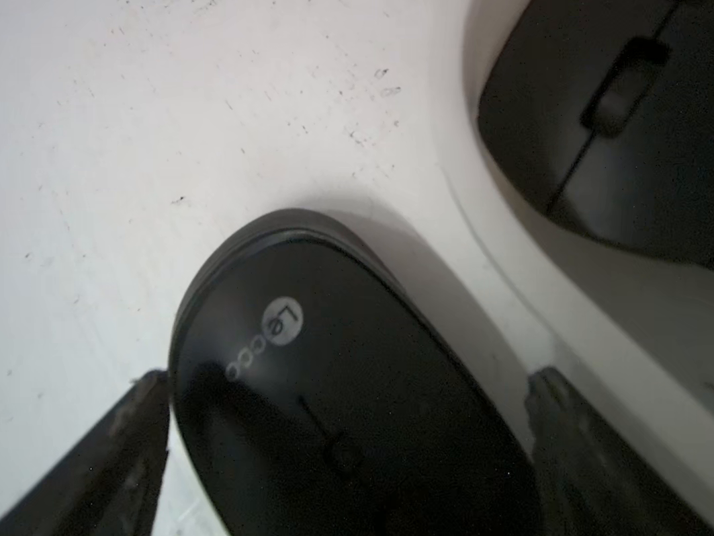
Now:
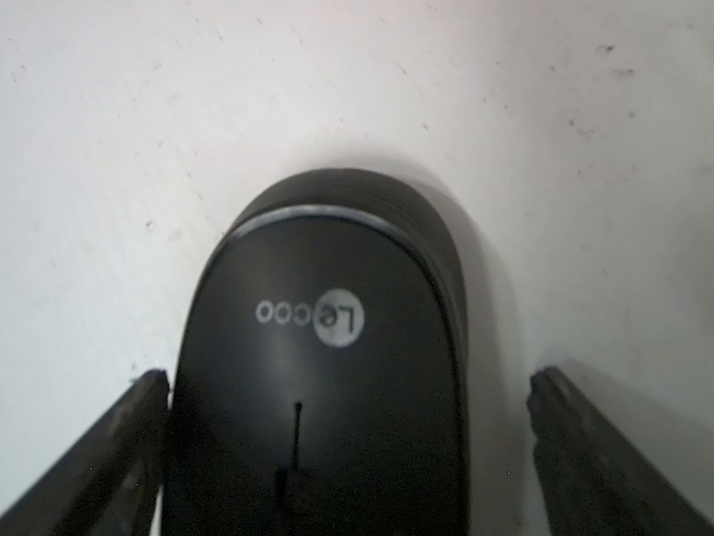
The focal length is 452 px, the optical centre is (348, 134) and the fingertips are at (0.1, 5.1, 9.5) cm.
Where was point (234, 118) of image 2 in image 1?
[99, 160]
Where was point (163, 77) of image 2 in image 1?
[46, 132]
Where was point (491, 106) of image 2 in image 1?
[292, 128]
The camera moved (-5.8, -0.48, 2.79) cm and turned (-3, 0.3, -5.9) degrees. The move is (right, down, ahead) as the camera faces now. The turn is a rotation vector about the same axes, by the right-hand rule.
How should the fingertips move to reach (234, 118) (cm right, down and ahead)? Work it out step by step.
Match in image 1: (99, 160)
Lens distortion: small
With the camera's turn undone = (99, 160) rotated by (3, -0.3, 5.9) degrees = (96, 110)
Disparity in x = 96 − 234 = -138 px
Pixels from centre = 96 − 348 = -252 px
Depth = (focal length × move right − pixels from centre × move ahead) ÷ disparity = (452 × (-5.8) − (-252) × 2.79) ÷ (-138) = (-2621.6 − (-703.08)) ÷ (-138) = -1918.52 ÷ (-138) = 13.9 cm
Right of the camera = (x − centre x) × depth ÷ focal length = (234 − 348) × 13.9 ÷ 452 = -3.5 cm
Down from the camera = (y − centre y) × depth ÷ focal length = (118 − 134) × 13.9 ÷ 452 = -0.5 cm
Offset = (right, down, depth) − fingertips = (-3.5, -0.5, 13.9) − (0.1, 5.1, 9.5) = (-3.6, -5.6, 4.4) cm
Between the fingers? no
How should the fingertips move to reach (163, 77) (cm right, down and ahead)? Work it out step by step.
Match in image 1: (46, 132)
Lens distortion: small
With the camera's turn undone = (46, 132) rotated by (3, -0.3, 5.9) degrees = (45, 77)
Disparity in x = 45 − 163 = -118 px
Pixels from centre = 45 − 348 = -303 px
Depth = (focal length × move right − pixels from centre × move ahead) ÷ disparity = (452 × (-5.8) − (-303) × 2.79) ÷ (-118) = (-2621.6 − (-845.37)) ÷ (-118) = -1776.23 ÷ (-118) = 15.1 cm
Right of the camera = (x − centre x) × depth ÷ focal length = (163 − 348) × 15.1 ÷ 452 = -6.2 cm
Down from the camera = (y − centre y) × depth ÷ focal length = (77 − 134) × 15.1 ÷ 452 = -1.9 cm
Offset = (right, down, depth) − fingertips = (-6.2, -1.9, 15.1) − (0.1, 5.1, 9.5) = (-6.3, -7.0, 5.6) cm
Between the fingers? no
